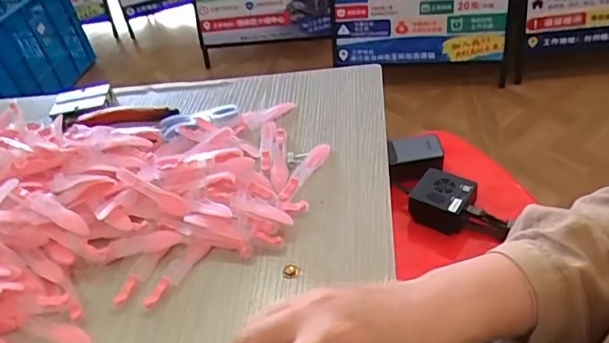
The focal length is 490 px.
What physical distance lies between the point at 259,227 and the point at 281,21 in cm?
239.4

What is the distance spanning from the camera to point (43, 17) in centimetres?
206.8

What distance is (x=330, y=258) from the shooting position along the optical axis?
35.7cm

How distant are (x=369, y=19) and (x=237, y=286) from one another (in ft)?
6.824

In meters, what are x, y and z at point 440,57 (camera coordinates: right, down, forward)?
(0.672, -0.561, 2.401)

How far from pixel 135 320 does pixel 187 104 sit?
10.43 inches

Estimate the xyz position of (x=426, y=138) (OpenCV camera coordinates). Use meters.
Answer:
(0.199, -0.054, 0.790)

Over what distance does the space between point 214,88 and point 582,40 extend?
2.031 meters

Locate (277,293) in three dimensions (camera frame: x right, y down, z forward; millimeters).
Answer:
(-19, 86, 343)

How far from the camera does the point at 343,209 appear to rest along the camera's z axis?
0.384m

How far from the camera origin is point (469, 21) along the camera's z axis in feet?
7.603

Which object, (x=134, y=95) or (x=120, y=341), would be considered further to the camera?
(x=134, y=95)

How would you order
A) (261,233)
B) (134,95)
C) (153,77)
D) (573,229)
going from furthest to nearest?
(153,77) → (134,95) → (261,233) → (573,229)

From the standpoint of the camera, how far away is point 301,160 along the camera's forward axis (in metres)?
0.427

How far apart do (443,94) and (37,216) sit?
160.2 centimetres

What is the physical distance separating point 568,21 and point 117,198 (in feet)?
6.998

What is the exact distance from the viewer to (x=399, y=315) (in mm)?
260

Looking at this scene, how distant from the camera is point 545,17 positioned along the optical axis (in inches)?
78.70

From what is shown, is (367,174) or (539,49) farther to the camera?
(539,49)

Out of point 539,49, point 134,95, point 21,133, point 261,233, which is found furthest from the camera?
point 539,49

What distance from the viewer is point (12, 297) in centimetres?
35.2

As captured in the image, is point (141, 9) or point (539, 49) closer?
point (539, 49)

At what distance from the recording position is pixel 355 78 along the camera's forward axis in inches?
19.69
